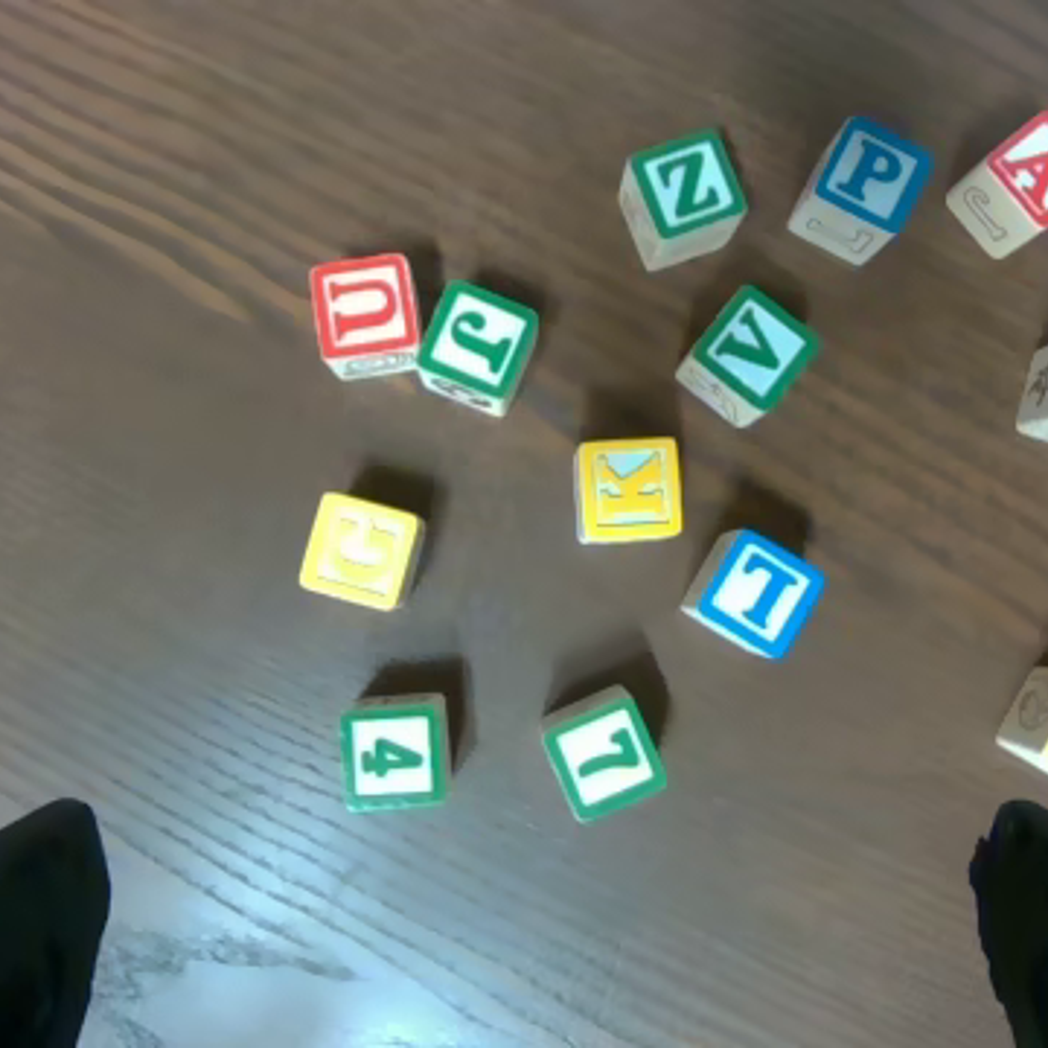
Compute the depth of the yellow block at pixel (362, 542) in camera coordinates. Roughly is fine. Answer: 11 in
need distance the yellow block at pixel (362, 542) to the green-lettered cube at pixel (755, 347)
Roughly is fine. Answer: 5 in
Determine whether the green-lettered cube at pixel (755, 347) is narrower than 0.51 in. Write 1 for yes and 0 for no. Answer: 0
